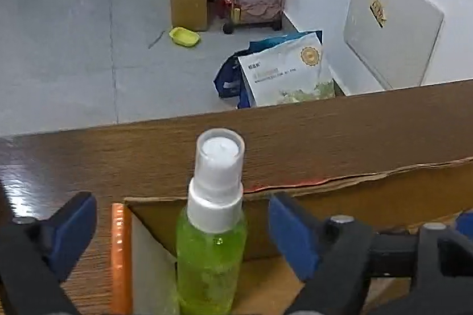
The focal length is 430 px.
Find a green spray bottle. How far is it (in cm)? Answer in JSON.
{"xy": [213, 222], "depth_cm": 16.2}
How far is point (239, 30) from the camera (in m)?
1.947
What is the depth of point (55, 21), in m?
2.069
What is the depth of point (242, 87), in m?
1.374
